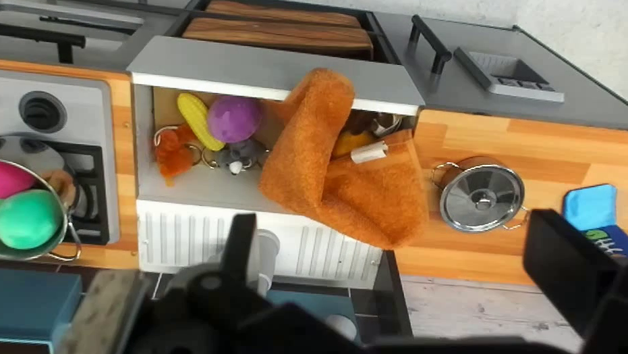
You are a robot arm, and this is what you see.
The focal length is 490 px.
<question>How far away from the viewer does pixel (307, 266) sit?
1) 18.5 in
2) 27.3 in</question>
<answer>2</answer>
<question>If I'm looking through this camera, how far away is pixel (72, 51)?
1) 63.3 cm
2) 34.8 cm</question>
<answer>1</answer>
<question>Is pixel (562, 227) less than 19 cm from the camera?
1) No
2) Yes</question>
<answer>2</answer>
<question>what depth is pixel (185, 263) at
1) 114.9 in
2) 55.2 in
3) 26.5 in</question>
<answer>3</answer>
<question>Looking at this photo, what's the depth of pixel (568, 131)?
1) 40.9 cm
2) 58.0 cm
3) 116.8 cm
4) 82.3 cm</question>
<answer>2</answer>
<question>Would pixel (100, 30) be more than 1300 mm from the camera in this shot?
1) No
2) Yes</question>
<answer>1</answer>
